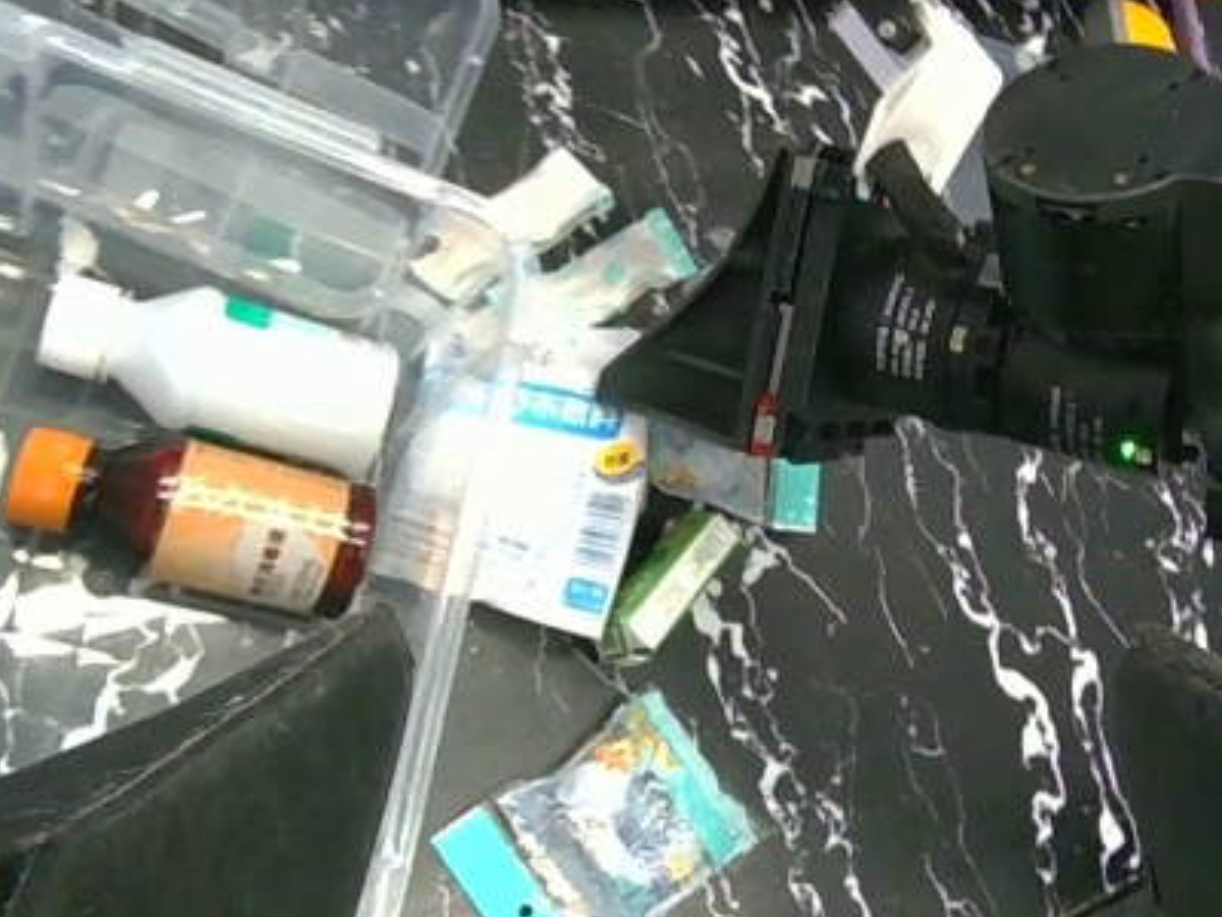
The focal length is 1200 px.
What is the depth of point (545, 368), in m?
0.44
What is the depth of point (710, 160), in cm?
52.4
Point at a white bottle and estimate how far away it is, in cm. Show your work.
Position in the image: (212, 362)
Edge pixels: (199, 429), (236, 300)
Span in the image = sqrt((236 - 199)**2 + (429 - 300)**2) = 134 px
Physical span ~ 4.1 cm
Depth = focal length * physical span / span in the image = 1200 * 4.1 / 134 = 36.7 cm
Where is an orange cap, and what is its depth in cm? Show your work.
Position in the image: (47, 475)
Edge pixels: (32, 528), (61, 431)
Span in the image = sqrt((61 - 32)**2 + (528 - 431)**2) = 101 px
Physical span ~ 2.8 cm
Depth = focal length * physical span / span in the image = 1200 * 2.8 / 101 = 33.3 cm
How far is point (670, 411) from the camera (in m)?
0.42
